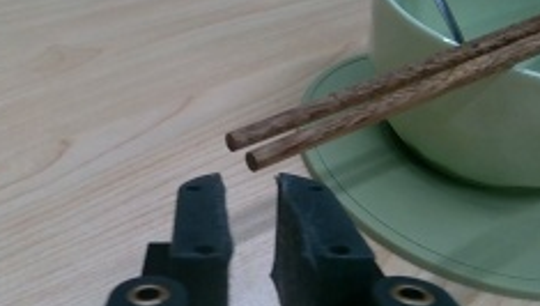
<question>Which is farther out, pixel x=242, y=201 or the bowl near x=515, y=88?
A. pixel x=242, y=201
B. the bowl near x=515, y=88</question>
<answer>A</answer>
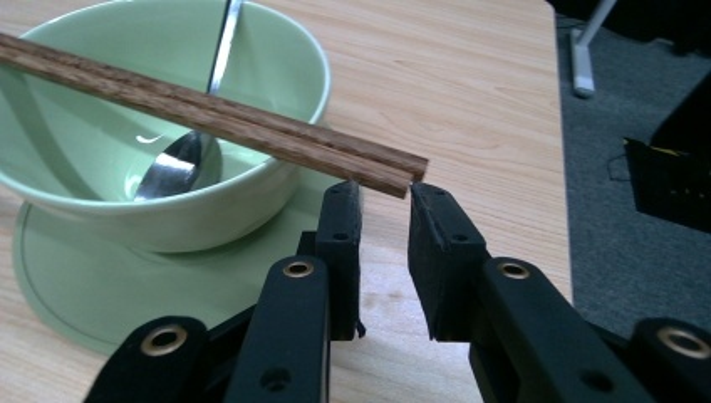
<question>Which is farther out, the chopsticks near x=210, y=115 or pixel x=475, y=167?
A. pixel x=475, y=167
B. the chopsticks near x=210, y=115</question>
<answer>A</answer>
